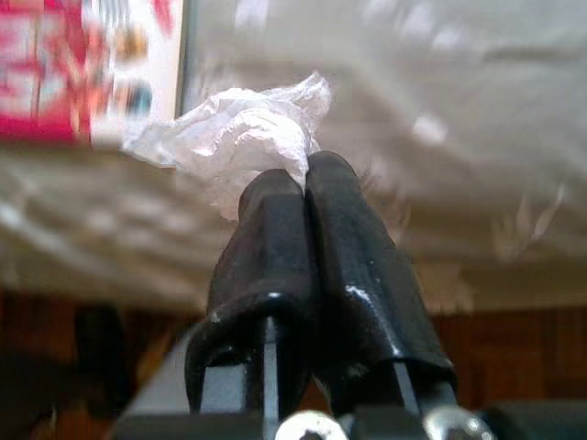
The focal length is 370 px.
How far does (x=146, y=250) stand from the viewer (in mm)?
290

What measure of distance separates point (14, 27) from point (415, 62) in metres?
0.271

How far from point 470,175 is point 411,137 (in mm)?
52

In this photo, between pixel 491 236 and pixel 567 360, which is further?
pixel 567 360

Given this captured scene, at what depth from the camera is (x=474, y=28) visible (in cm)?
25.9

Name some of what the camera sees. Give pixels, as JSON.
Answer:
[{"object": "crumpled clear plastic wrapper", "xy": [229, 137]}]

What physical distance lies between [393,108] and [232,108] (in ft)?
0.585

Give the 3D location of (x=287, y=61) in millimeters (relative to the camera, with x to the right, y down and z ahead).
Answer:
(-3, -107, 254)

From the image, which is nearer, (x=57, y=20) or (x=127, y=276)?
(x=57, y=20)

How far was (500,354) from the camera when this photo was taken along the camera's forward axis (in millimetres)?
842

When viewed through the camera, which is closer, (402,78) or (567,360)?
(402,78)

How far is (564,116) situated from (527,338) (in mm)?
768

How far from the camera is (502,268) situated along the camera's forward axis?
29.9 cm

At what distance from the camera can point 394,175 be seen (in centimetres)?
26.1

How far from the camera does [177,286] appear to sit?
306mm

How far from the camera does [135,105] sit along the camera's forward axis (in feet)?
0.804

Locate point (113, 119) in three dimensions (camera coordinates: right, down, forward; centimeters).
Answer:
(-12.0, -6.5, 24.5)

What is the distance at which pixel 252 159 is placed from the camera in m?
0.096
